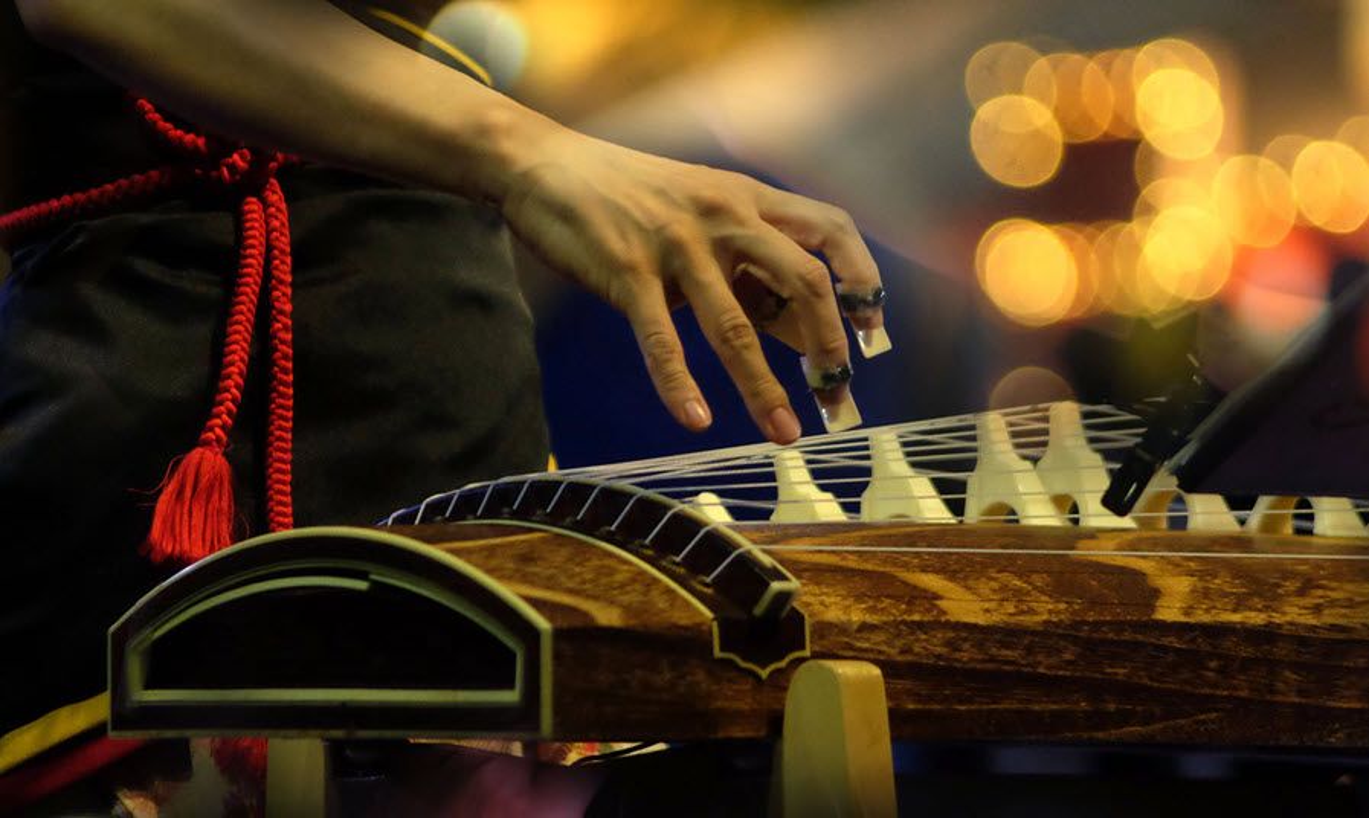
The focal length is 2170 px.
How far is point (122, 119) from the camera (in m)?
1.33
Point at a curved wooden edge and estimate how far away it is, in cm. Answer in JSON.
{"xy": [331, 704], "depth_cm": 97.1}
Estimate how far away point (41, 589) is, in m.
1.27
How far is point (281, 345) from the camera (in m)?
1.30
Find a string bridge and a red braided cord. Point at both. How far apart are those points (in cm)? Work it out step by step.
String bridge: at (655, 545), depth ≈ 101.6 cm
Red braided cord: at (280, 363), depth ≈ 130.4 cm
Gap in the image plane ≈ 24.6 cm
Depth gap = 130.4 − 101.6 = 28.8 cm
Straight-line distance = √(gap in the image plane² + depth gap²) = √(24.6² + 28.8²) = 37.9 cm
